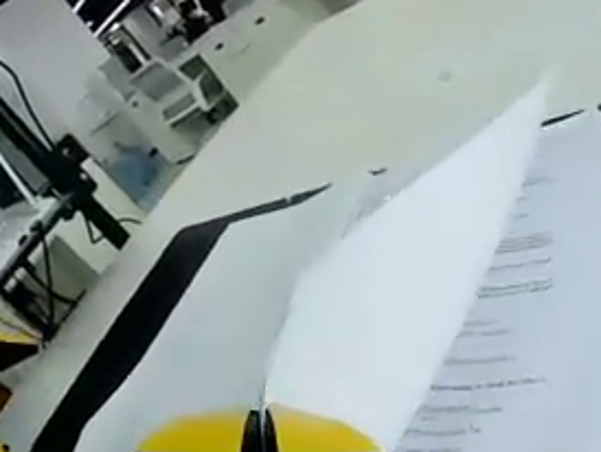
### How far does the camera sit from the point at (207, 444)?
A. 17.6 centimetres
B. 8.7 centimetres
B.

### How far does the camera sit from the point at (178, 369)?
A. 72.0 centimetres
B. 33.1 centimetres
B.

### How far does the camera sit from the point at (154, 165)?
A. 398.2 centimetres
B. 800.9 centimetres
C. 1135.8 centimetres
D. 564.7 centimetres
A.

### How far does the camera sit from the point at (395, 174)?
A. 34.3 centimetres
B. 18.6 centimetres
A.

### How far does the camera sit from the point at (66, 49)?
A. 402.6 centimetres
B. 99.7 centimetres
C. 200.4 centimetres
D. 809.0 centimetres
A.

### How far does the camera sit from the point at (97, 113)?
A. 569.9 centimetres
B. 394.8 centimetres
B.

